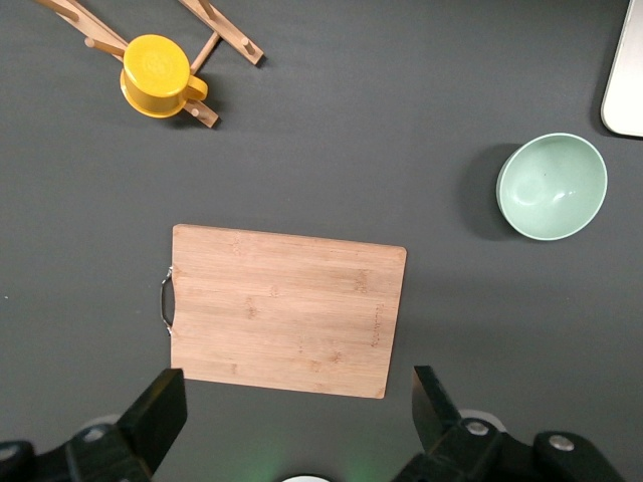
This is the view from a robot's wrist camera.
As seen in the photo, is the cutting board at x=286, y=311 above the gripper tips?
Yes.
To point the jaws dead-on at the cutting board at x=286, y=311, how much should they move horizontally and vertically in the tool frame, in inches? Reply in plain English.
Aligning the claw with the cutting board at x=286, y=311 in the gripper's frame takes 1.8 inches to the left and 2.8 inches down.
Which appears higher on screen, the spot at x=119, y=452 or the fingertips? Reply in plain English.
In the picture, the fingertips appear higher than the spot at x=119, y=452.
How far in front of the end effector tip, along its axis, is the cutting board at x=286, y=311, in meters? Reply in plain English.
The along-axis distance from the fingertips to the cutting board at x=286, y=311 works out to 0.401 meters.
